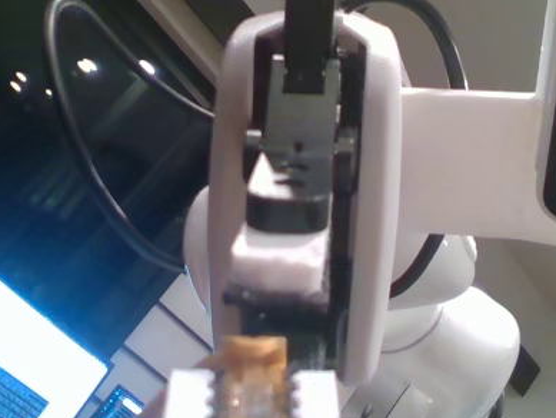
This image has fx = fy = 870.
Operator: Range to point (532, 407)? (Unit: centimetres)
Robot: The depth is 302.2 centimetres.
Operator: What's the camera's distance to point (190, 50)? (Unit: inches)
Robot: Its depth is about 106.8 inches.
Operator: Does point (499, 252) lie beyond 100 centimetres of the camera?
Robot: Yes
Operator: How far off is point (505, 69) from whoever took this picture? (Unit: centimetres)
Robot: Looks like 237.6 centimetres.
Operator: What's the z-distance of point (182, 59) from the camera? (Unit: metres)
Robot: About 2.847 metres.
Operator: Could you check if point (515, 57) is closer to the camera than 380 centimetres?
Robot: Yes
